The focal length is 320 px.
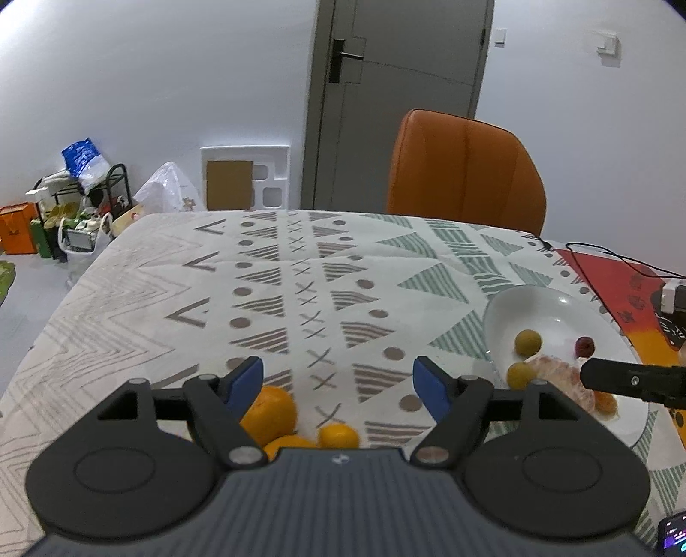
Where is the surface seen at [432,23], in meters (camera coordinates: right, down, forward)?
(0.459, -1.303, 1.128)

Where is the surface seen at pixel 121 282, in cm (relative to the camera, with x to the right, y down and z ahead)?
(-23.9, -0.4, 28.9)

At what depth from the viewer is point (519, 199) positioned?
718 mm

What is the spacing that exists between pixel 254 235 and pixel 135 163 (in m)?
1.526

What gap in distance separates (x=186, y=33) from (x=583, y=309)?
5.769 feet

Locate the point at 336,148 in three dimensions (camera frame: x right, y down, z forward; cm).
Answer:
(-1.9, -69.7, 151.3)

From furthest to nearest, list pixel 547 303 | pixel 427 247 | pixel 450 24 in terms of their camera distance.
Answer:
1. pixel 450 24
2. pixel 427 247
3. pixel 547 303

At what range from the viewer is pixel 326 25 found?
111.7 cm

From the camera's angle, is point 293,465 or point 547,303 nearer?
point 293,465

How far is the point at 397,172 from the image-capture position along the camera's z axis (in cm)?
60.5

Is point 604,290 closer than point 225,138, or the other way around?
point 604,290

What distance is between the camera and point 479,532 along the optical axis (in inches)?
1.39

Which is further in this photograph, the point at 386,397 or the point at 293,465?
the point at 386,397

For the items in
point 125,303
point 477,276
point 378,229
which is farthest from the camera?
point 378,229

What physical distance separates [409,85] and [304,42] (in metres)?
0.558

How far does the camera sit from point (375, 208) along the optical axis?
173.4 centimetres

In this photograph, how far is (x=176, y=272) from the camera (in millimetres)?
314

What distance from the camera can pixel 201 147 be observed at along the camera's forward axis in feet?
4.610

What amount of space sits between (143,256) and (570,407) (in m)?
0.405

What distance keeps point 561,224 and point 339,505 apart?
1.251 m

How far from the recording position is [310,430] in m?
0.200

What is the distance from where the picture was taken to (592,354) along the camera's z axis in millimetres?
255

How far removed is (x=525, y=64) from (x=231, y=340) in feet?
5.058
